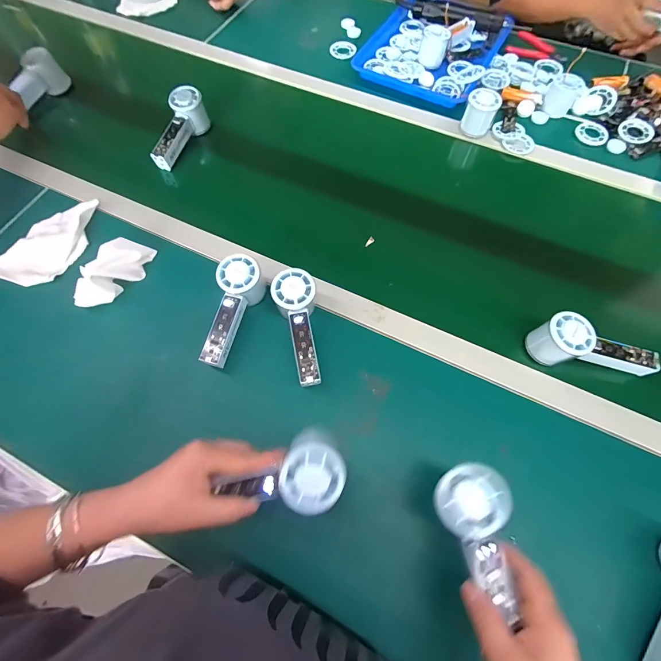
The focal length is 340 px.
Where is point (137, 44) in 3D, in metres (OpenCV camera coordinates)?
(-0.577, -0.858, 1.011)

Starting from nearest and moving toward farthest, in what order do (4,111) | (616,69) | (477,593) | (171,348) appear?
(477,593), (171,348), (4,111), (616,69)

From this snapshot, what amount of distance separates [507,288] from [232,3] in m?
0.925

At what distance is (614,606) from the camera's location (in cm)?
36.6

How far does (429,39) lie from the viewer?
2.246ft

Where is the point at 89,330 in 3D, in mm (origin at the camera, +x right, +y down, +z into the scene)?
(-340, 0, 476)

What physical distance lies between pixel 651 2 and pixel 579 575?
1.051m

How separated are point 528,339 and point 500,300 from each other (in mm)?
100

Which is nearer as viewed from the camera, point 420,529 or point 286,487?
point 286,487

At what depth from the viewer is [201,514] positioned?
0.291m

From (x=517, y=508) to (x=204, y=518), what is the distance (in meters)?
0.364

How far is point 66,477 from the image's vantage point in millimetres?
402

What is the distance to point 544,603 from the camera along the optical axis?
0.271m

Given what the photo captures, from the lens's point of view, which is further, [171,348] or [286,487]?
[171,348]

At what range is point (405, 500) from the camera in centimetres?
41.3

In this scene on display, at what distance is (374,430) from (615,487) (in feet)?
0.935

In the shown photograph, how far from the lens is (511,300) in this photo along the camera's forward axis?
21.45 inches

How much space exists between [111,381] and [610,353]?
0.657m

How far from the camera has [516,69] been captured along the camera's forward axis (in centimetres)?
69.9

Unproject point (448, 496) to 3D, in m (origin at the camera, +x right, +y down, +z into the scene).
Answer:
(0.112, 0.157, 0.320)

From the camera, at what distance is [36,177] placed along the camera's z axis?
24.35 inches

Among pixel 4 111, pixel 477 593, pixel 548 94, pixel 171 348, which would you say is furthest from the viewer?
pixel 548 94

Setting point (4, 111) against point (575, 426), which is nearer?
point (575, 426)
